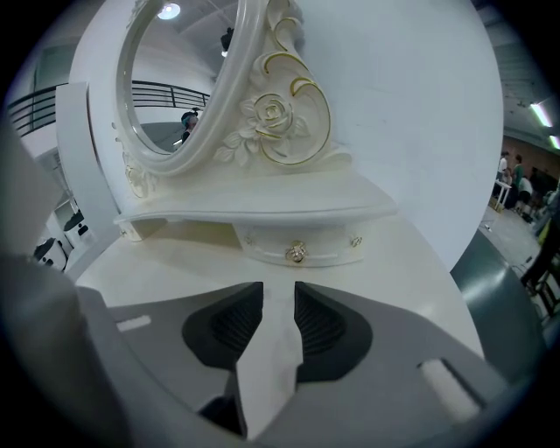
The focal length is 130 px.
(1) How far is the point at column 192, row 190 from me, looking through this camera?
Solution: About 278 millimetres.
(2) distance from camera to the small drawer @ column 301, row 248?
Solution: That's 153 millimetres.
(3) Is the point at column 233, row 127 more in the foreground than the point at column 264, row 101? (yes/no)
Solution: no
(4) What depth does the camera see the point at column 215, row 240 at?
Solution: Roughly 250 millimetres from the viewpoint.
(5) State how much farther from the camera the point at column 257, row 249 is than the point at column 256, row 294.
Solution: By about 88 millimetres.
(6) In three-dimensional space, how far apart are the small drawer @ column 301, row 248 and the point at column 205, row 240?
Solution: ~211 millimetres
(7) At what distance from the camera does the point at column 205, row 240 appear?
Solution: That's 256 millimetres.
